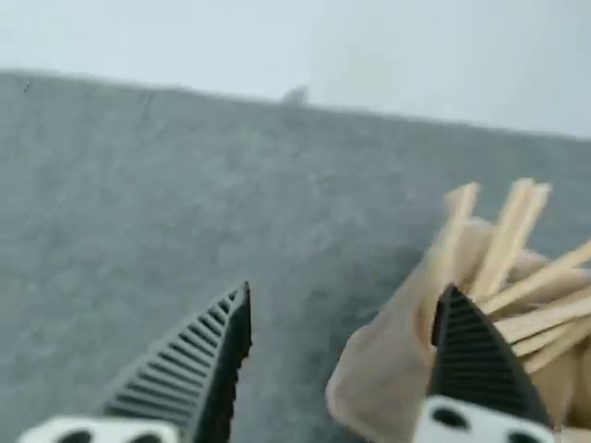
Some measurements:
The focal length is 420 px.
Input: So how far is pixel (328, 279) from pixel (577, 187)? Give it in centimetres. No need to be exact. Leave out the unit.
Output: 27
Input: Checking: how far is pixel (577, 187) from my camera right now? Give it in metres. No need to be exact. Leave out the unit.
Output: 0.41
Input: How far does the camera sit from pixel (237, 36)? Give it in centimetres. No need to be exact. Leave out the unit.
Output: 40
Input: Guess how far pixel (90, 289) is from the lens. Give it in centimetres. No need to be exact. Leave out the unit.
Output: 31
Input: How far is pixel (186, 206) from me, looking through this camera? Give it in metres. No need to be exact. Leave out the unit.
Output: 0.35
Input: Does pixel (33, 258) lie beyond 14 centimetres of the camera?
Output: yes
